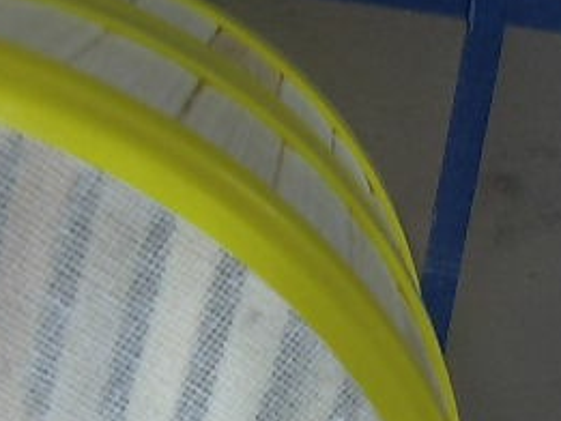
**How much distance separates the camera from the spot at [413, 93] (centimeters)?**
25.4

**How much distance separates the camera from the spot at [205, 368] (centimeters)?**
18.6

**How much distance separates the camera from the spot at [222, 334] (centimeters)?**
18.3

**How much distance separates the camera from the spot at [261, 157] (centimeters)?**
16.1

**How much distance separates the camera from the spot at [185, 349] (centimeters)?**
18.5

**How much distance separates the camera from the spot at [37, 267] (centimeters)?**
18.2

